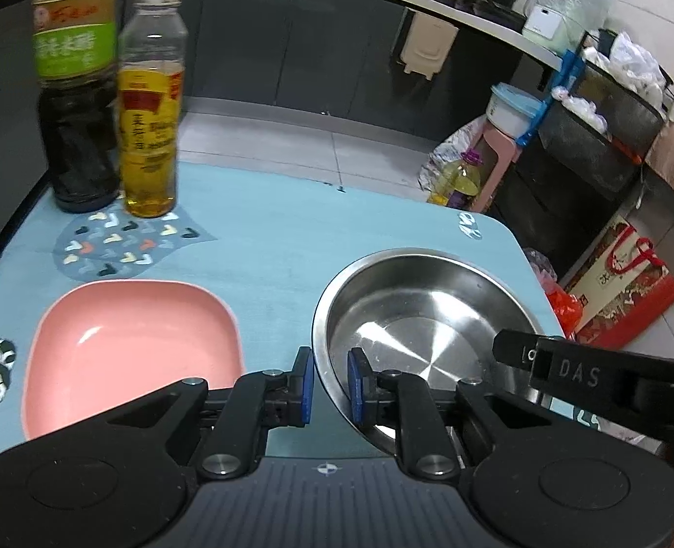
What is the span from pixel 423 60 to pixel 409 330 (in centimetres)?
143.4

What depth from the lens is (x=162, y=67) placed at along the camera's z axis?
218 mm

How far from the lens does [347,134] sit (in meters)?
1.659

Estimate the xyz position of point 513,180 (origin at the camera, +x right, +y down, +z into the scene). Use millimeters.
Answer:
(582, -306, 1079)

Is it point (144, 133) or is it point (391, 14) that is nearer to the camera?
point (144, 133)

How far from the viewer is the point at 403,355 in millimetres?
192

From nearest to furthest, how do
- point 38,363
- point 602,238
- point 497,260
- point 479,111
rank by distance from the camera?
point 38,363 < point 497,260 < point 602,238 < point 479,111

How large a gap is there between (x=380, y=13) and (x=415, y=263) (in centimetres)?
146.3

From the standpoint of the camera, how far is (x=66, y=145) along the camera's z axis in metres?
0.239

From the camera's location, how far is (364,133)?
5.414 ft

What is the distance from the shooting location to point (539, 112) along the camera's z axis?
0.947m

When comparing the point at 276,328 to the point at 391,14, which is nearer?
the point at 276,328

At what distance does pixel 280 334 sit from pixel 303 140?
1.429 metres

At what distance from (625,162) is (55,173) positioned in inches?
44.40

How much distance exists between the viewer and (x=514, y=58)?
135.0 centimetres

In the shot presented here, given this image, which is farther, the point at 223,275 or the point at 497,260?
the point at 497,260

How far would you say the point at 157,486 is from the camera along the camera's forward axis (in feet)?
0.163

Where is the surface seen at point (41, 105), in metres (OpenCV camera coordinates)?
(-0.248, -0.142, 0.209)

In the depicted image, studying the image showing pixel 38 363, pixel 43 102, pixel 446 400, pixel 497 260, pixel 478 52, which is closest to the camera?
pixel 446 400

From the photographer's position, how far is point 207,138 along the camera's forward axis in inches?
54.10

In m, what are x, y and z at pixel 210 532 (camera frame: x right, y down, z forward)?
(-0.019, 0.039, 0.043)

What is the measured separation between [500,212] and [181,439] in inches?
49.35

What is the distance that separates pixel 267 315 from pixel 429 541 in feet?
0.805
